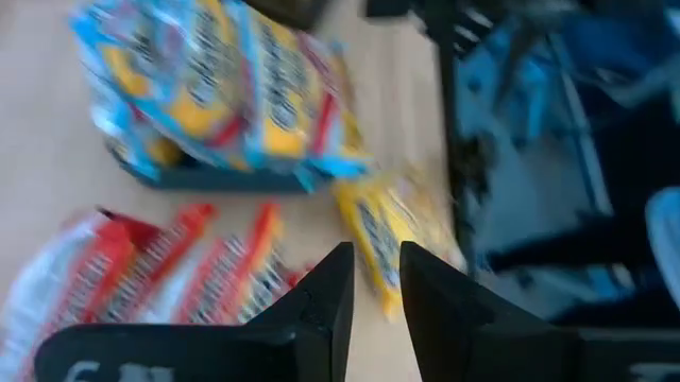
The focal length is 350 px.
> Packing a shelf left to right in the order shown in the photo, does the yellow Maruchan packet located at x=390, y=212 go in before or after the red Maruchan packet located at x=164, y=244?
after
> Suppose a gust pushed the red Maruchan packet located at x=164, y=244 leftward in the camera's view. Would that bring it nearer to the yellow Maruchan packet located at x=390, y=212 side to side?
no
